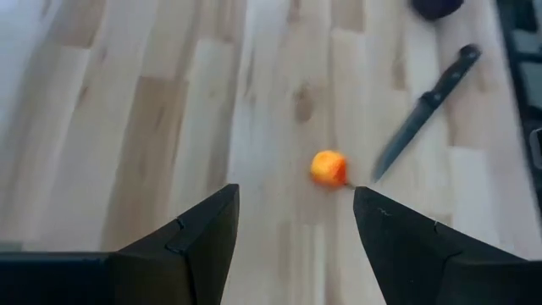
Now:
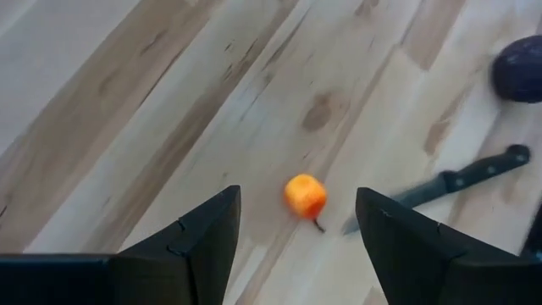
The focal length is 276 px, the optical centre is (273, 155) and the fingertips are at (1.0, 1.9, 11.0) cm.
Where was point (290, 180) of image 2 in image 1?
[312, 161]
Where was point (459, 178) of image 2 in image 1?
[436, 94]
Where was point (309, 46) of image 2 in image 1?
[269, 62]
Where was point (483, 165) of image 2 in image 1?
[448, 75]
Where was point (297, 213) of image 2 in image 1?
[330, 183]
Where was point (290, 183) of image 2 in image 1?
[313, 163]
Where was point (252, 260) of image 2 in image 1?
[317, 240]
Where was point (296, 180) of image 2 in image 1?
[317, 159]
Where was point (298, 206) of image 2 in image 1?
[328, 177]
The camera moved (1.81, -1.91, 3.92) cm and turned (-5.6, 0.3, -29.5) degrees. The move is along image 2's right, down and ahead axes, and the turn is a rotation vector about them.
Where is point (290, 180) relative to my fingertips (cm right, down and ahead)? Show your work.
Same point in image 1: (312, 161)
Lens distortion: small
Without the rotation = (312, 161) rotated by (5.6, -0.3, 29.5) degrees = (309, 153)
Shift in y = 153 - 180 = -27 px
Pixels from centre = 153 - 155 = -2 px
Depth = (focal length × move down - pixels from centre × move ahead) / shift = (276 × (-1.91) - (-2) × 3.92) / (-27) = (-527.16 - (-7.84)) / (-27) = -519.32 / (-27) = 19.2 cm
Right of the camera = (x - centre x) × depth / focal length = (290 - 273) × 19.2 / 276 = 1.2 cm
Down from the camera = (y - centre y) × depth / focal length = (180 - 155) × 19.2 / 276 = 1.7 cm
Offset = (right, down, depth) - fingertips = (1.2, 1.7, 19.2) - (1.0, 1.9, 11.0) = (0.2, -0.2, 8.2) cm
Between the fingers? no
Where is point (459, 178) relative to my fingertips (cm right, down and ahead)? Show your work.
Same point in image 1: (436, 94)
Lens distortion: small
Without the rotation = (436, 94) rotated by (5.6, -0.3, 29.5) degrees = (452, 156)
Shift in y = 156 - 178 = -22 px
Pixels from centre = 156 - 155 = 1 px
Depth = (focal length × move down - pixels from centre × move ahead) / shift = (276 × (-1.91) - 1 × 3.92) / (-22) = (-527.16 - 3.92) / (-22) = -531.08 / (-22) = 24.1 cm
Right of the camera ≈ 16.5 cm
Down from the camera ≈ 2.0 cm
Offset = (right, down, depth) - fingertips = (16.5, 2.0, 24.1) - (1.0, 1.9, 11.0) = (15.5, 0.1, 13.1) cm
Between the fingers? no
